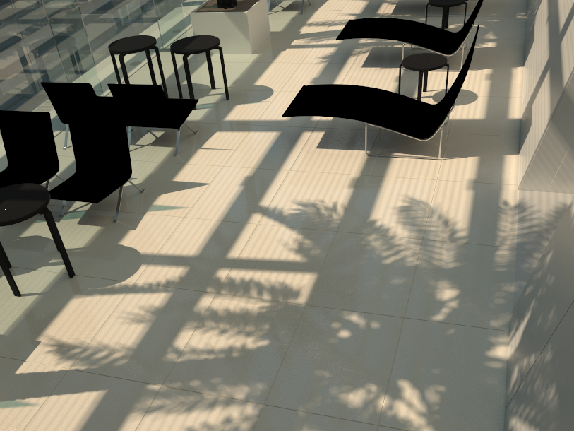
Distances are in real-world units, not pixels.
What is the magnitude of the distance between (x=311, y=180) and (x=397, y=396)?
325cm

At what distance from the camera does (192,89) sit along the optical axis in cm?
884

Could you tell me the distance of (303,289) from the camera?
535 centimetres

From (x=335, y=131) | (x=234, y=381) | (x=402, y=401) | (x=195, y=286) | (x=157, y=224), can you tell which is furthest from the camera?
(x=335, y=131)

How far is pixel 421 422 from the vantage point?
13.2 ft

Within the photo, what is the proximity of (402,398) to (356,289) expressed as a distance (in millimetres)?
1281

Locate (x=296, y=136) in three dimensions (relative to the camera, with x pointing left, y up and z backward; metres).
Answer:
(-0.12, 0.96, -7.96)

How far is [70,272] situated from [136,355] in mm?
1386

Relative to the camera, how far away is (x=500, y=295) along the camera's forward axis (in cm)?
507

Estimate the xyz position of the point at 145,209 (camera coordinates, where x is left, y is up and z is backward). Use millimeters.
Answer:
(1540, 60, -6756)

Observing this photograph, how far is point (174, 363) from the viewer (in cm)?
468

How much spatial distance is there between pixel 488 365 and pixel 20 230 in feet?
16.2

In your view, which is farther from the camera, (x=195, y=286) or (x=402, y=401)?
(x=195, y=286)

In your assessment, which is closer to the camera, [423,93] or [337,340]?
[337,340]

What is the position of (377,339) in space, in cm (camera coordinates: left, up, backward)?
(-71, -96, -473)

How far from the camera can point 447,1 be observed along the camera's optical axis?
10.3 meters

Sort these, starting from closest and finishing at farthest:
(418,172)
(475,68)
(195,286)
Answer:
(195,286), (418,172), (475,68)

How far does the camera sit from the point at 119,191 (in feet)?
21.9

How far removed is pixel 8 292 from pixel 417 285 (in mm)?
3748

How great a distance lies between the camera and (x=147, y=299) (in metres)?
5.40

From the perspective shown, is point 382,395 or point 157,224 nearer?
point 382,395

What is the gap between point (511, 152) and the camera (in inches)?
281

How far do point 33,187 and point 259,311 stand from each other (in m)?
2.41
